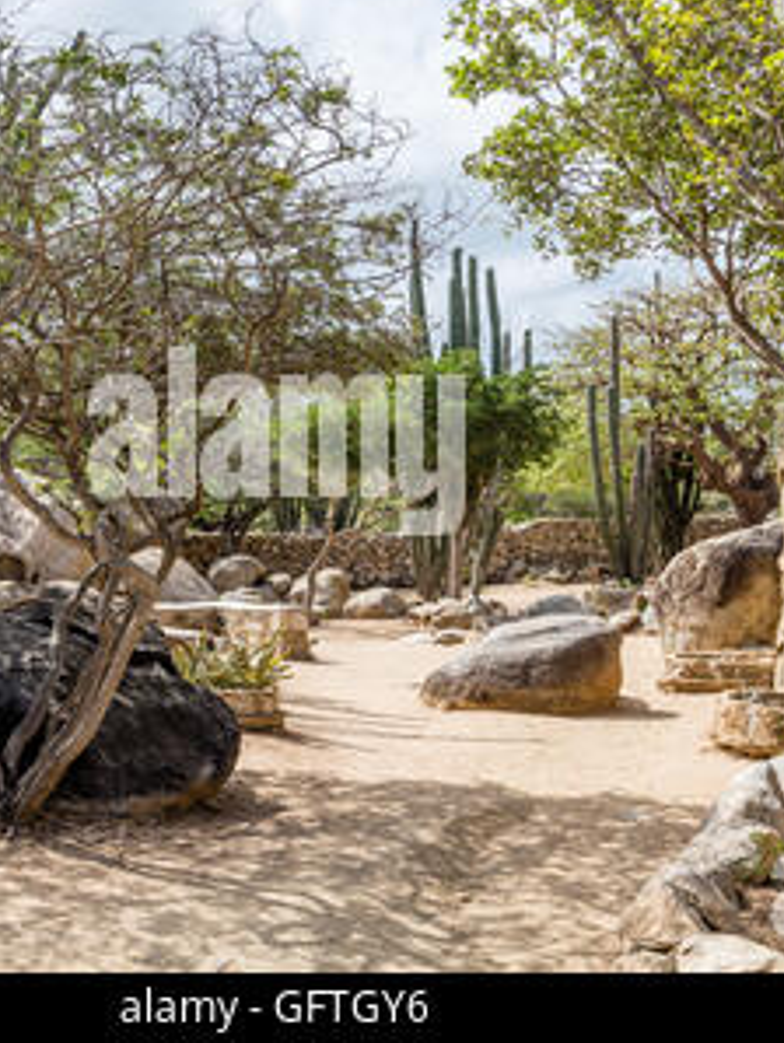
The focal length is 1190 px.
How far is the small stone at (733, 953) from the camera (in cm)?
419.1
